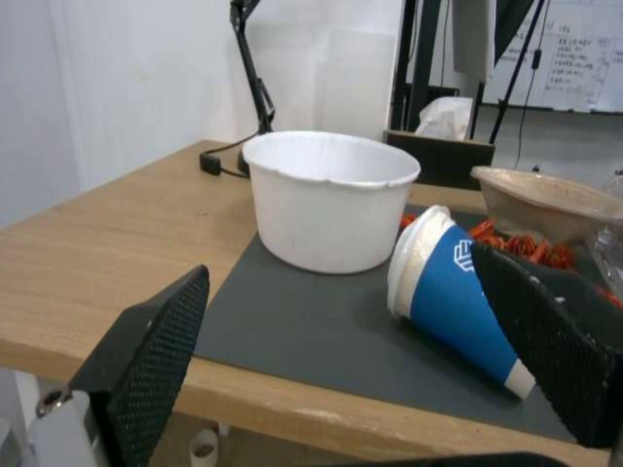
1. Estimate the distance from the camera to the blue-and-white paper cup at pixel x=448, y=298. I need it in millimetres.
Looks like 244 mm.
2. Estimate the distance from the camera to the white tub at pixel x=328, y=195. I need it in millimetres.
Looks like 320 mm.
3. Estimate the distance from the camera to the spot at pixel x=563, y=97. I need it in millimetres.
Looks like 2269 mm.
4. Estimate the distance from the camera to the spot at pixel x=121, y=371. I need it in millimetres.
Looks like 68 mm.
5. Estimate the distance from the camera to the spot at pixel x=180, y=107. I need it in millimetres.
Looks like 861 mm.
